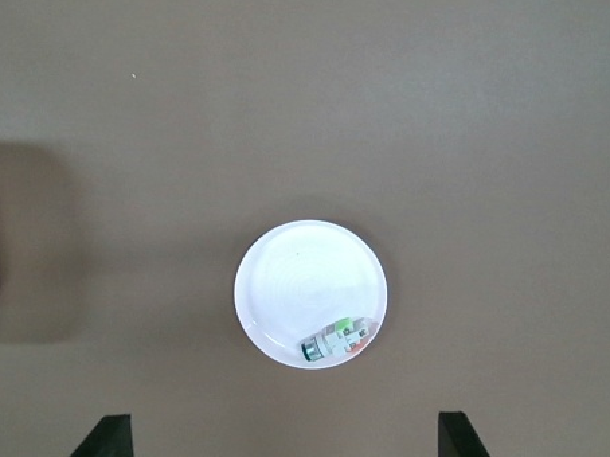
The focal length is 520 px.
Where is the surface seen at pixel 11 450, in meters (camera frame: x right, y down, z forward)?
(-0.396, 0.301, 0.705)

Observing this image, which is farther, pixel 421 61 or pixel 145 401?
pixel 145 401

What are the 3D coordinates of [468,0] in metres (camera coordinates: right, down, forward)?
(0.184, -0.256, 0.578)

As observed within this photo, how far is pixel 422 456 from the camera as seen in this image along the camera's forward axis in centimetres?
66.1

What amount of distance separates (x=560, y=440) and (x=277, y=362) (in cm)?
37.3

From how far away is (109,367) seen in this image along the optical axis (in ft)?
2.221

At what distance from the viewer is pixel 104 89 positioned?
0.626 meters

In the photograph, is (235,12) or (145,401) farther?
(145,401)

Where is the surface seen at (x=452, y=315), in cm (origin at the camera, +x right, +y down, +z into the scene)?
(18.1, 10.6, 63.1)

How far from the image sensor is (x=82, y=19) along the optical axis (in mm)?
615

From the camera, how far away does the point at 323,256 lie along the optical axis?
631mm

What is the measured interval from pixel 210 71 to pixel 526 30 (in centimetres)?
36.4

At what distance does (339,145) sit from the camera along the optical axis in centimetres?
61.3

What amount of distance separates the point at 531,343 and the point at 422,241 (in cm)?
18.7

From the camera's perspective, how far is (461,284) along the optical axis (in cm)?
62.5

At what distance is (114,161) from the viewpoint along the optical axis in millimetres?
638

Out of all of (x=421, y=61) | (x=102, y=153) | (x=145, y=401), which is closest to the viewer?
(x=421, y=61)

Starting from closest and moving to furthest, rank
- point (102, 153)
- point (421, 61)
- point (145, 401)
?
point (421, 61) < point (102, 153) < point (145, 401)

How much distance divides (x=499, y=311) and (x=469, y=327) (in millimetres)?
41

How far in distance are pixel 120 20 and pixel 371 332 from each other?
472mm

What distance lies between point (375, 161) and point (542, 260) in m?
0.232

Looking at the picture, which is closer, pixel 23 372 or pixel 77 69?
pixel 77 69

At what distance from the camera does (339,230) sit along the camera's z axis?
617 mm
